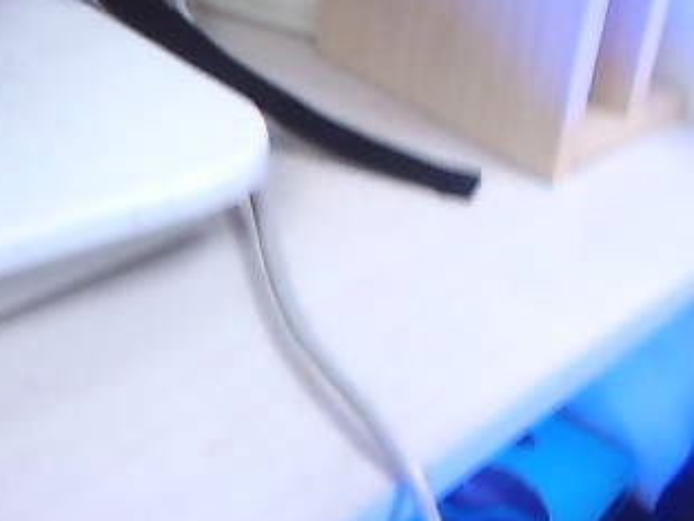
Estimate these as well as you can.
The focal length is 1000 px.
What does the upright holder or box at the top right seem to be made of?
Light-coloured wood
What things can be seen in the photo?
A pale tabletop, a white object with a rounded corner, a black strap-like strip, a thin pale cable, a light brown box-like holder and some blue items below the table edge.
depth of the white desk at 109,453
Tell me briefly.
The white desk at 109,453 sits about 14.5 in away.
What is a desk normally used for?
It gives a flat surface for working, writing or keeping things on.
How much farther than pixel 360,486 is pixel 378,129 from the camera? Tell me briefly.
Depth difference is 8.3 in.
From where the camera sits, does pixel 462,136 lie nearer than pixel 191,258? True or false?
False
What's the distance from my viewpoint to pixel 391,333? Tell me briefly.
It's about 16.8 in away.
